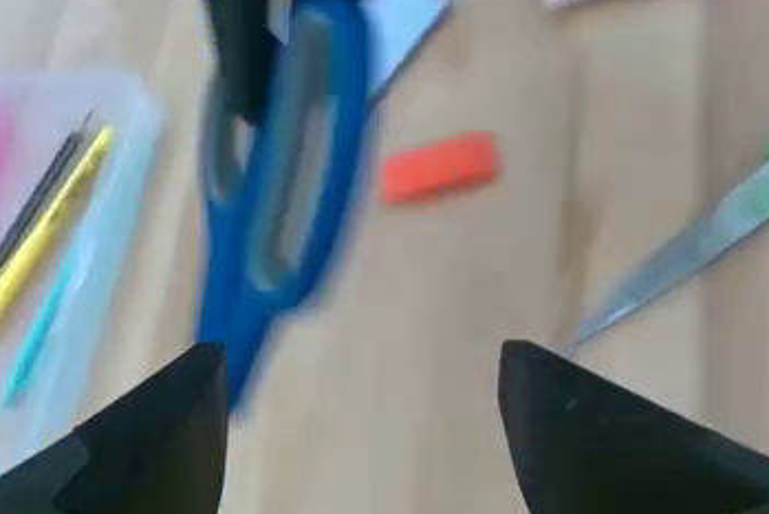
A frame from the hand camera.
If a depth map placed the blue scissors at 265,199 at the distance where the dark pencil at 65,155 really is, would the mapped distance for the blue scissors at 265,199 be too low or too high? too high
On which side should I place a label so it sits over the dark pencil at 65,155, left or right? left
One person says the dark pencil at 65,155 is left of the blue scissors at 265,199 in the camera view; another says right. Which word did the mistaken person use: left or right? right
